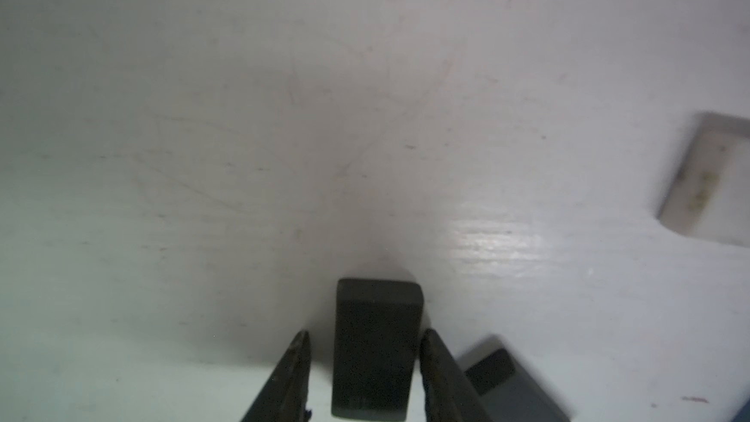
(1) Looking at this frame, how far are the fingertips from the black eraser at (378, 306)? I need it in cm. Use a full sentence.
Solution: The distance separating the black eraser at (378, 306) from the fingertips is 2 cm.
